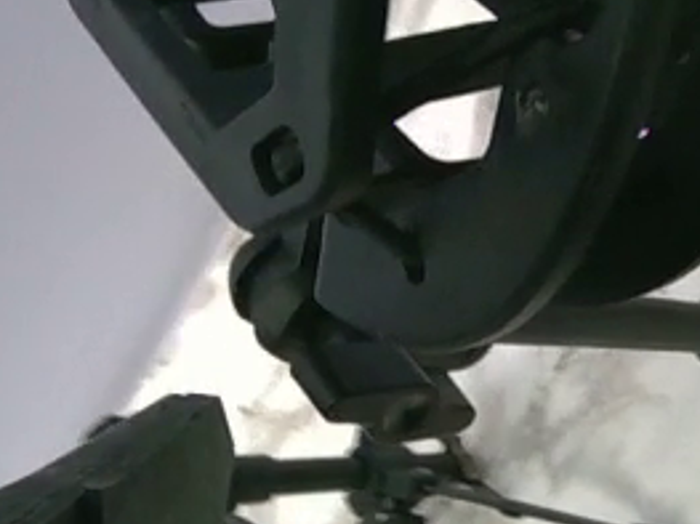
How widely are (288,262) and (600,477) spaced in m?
0.319

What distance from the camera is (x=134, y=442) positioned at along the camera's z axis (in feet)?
0.417

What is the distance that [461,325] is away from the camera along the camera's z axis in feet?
0.316

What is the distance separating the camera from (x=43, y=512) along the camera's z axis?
0.105 meters

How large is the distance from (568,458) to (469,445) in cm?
5.7

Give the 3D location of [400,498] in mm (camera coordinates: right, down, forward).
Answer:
(21, 97, 429)

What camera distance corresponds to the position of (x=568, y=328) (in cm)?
18.1

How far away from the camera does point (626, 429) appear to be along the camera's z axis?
1.381 ft

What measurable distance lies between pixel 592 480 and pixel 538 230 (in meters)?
0.370

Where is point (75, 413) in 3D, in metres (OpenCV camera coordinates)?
(-0.172, 0.098, 0.707)

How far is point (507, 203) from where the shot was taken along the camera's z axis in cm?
8.6

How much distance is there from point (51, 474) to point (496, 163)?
0.061m

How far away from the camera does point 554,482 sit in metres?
0.445

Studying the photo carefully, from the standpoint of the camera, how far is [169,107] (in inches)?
4.40

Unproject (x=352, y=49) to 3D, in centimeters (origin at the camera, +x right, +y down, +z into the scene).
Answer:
(0.0, -1.6, 7.8)

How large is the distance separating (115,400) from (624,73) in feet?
2.212

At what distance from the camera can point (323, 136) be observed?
0.083 m
